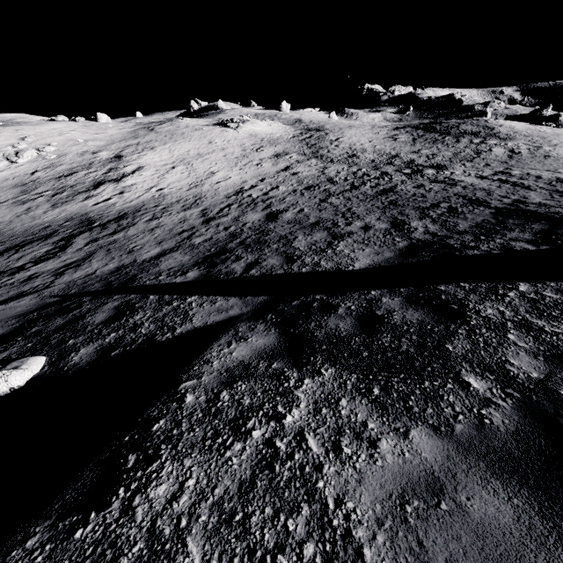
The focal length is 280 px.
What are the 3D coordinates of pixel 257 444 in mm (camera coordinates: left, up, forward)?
(187, -1260, 2174)

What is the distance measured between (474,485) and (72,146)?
37738mm

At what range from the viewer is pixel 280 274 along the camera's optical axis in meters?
6.59

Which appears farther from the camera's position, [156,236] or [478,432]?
[156,236]

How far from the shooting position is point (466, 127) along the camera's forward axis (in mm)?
31562

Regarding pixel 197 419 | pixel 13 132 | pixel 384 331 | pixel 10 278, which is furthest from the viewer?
pixel 13 132

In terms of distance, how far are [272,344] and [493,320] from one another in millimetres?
2810

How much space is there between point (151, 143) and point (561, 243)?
34459mm

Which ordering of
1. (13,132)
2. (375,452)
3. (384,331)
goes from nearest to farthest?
(375,452) → (384,331) → (13,132)

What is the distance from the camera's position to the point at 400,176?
17625 mm

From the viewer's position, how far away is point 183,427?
7.92 ft

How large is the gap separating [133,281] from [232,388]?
5987 mm

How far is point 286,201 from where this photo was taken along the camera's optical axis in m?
14.7

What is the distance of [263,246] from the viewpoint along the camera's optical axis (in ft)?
29.0

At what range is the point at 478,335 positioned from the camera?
3.26 m

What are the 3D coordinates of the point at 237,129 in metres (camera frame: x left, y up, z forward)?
(5.65, 19.29, 35.78)

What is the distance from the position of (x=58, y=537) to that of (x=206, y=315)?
377cm

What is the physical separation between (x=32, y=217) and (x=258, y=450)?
2097 centimetres

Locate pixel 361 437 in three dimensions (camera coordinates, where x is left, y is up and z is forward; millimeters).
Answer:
(-621, -1205, 2172)

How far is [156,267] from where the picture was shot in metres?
8.55

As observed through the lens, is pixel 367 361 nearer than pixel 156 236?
Yes

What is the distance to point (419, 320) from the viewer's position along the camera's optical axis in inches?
149

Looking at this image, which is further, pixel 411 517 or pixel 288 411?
pixel 288 411
